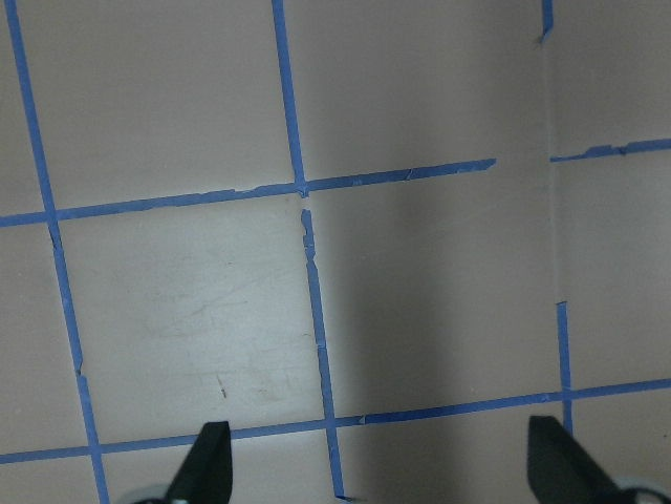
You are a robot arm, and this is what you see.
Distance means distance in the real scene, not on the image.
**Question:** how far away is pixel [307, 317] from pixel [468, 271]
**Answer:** 16.4 centimetres

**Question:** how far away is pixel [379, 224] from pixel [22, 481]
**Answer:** 45.1 centimetres

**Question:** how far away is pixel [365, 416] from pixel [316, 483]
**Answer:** 8.9 centimetres

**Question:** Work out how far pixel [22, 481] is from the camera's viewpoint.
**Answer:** 49.9 centimetres

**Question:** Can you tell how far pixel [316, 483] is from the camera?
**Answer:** 50.3 centimetres

